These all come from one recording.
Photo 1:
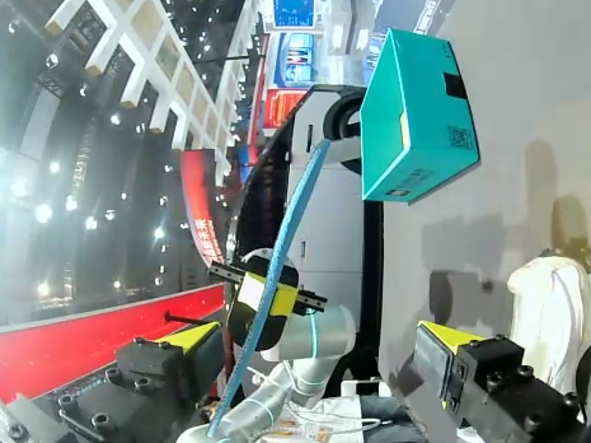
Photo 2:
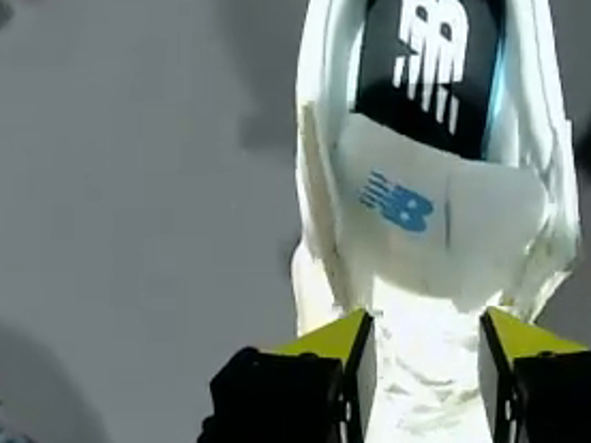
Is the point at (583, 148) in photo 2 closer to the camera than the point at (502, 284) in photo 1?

Yes.

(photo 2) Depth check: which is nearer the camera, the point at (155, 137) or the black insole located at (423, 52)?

black insole located at (423, 52)

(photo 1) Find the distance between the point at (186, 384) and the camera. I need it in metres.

0.07

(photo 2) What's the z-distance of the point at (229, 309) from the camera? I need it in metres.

0.26

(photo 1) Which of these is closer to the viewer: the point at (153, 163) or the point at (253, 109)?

point at (153, 163)

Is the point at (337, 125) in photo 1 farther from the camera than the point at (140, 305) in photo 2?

Yes.

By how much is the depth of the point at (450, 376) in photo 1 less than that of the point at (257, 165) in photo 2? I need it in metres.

0.17

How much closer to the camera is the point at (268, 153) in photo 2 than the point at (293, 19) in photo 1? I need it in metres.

5.55

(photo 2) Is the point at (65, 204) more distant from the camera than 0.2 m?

Yes.

